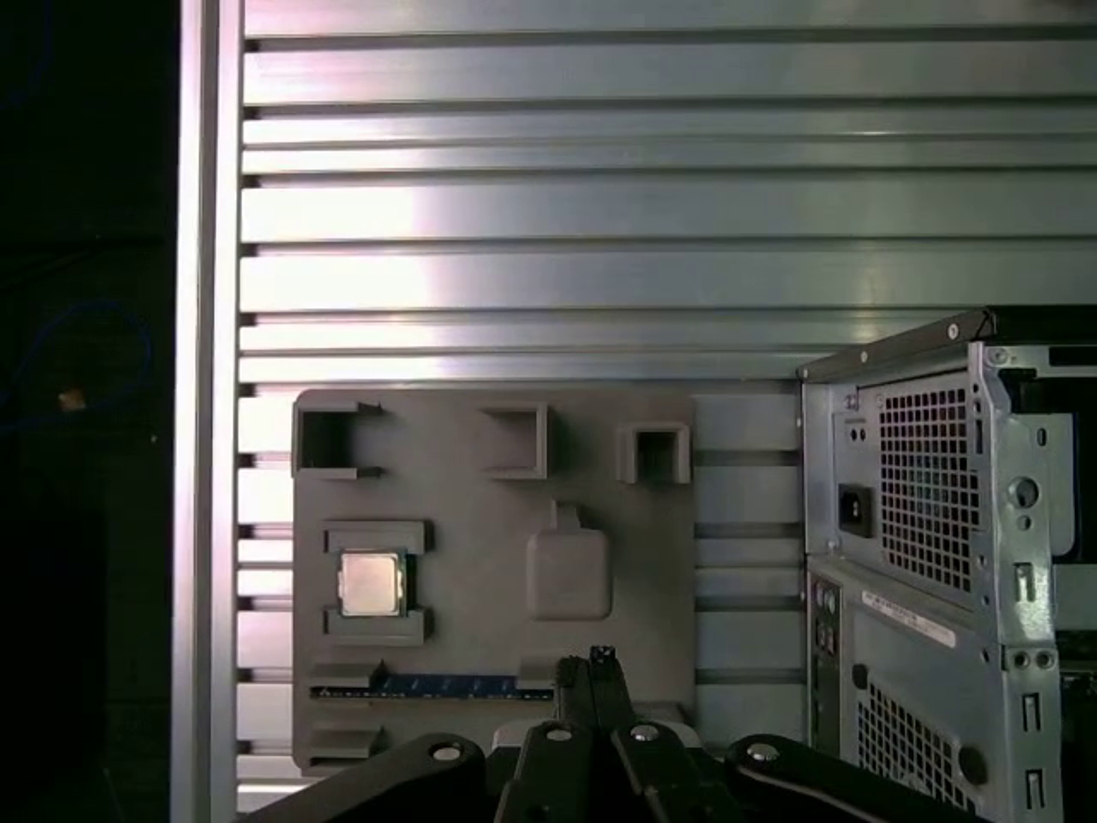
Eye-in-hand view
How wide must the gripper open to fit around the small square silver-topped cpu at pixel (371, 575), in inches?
1.4 inches
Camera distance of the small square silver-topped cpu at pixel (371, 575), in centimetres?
35.6 centimetres
